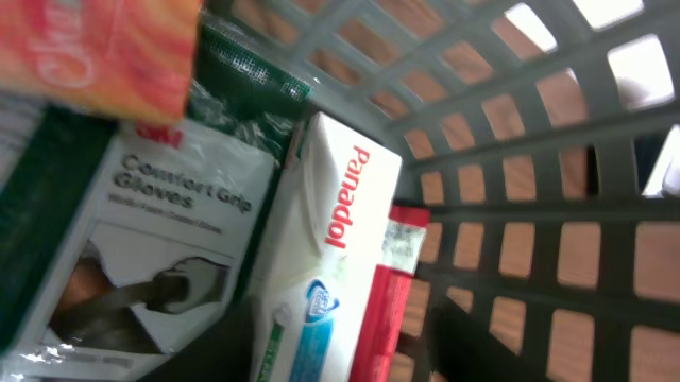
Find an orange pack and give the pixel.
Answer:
(97,48)

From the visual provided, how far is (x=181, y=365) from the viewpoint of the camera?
0.195 feet

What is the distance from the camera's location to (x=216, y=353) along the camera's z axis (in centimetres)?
6.7

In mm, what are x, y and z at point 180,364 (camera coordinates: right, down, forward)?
(-28, 30, 59)

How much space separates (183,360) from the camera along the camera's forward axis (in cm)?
6.1

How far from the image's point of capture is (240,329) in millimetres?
81

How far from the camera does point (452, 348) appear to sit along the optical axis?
0.073 meters

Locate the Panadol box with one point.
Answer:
(330, 309)

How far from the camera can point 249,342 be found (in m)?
0.087

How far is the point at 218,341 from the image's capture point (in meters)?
0.069

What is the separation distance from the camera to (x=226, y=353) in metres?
0.072
